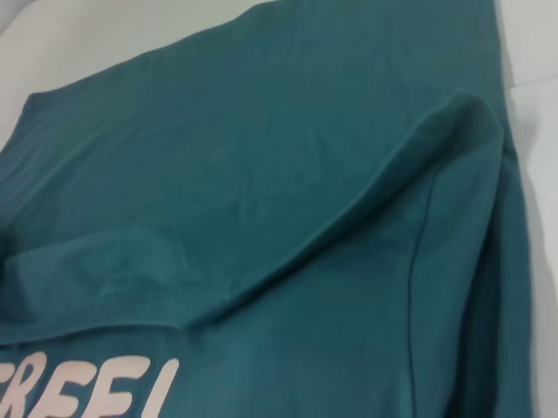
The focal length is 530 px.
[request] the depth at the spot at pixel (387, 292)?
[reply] 9.8in
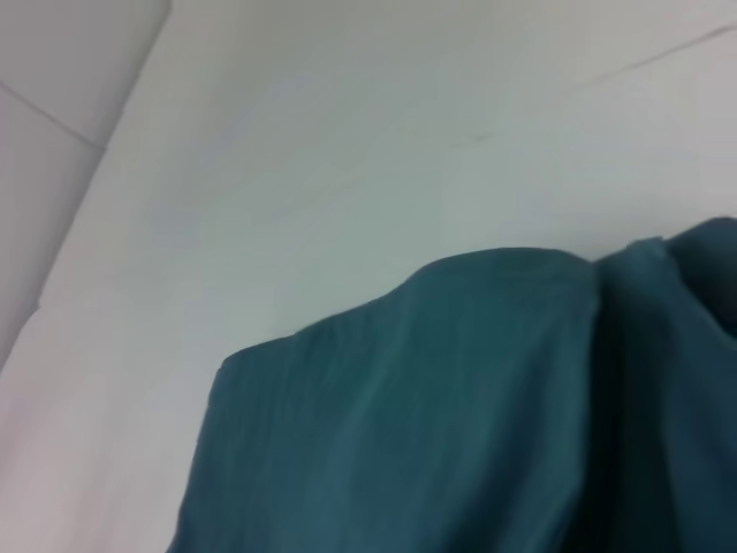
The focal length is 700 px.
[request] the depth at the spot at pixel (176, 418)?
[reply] 17.5in
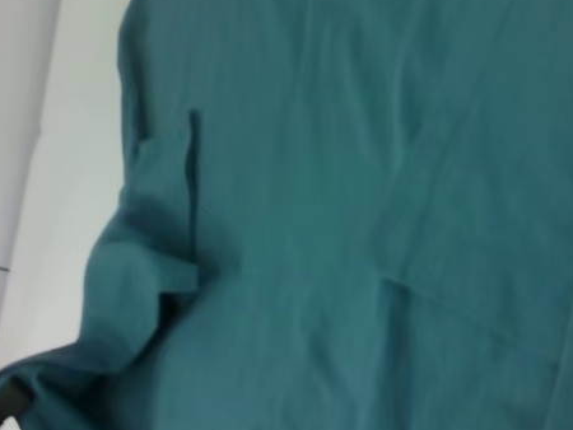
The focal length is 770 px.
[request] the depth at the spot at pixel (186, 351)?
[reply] 17.2in
